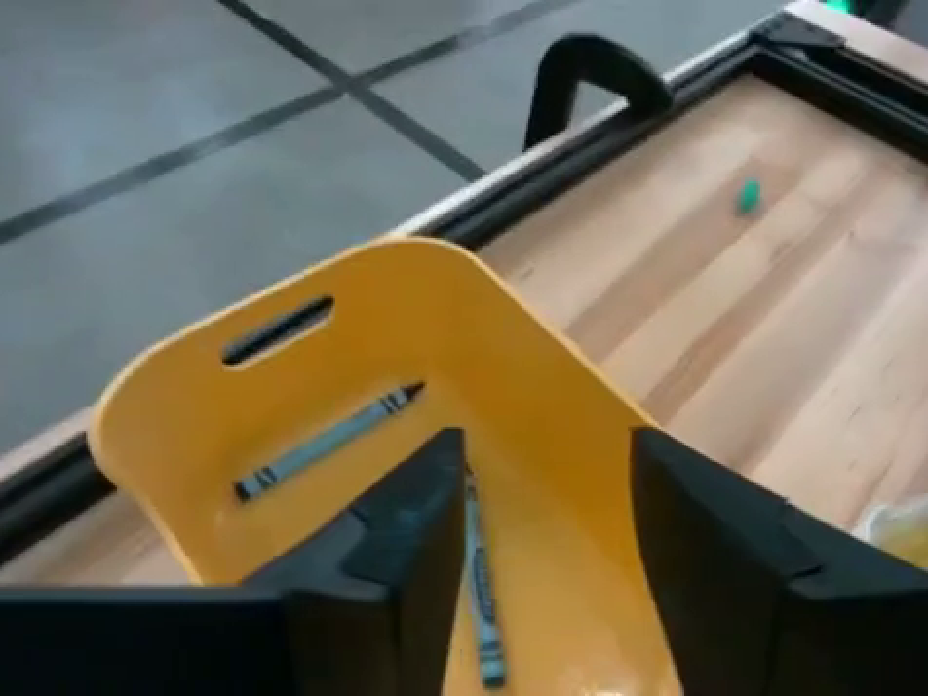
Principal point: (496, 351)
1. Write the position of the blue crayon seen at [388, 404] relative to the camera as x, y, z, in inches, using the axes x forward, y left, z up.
(11.3, 1.9, -1.0)
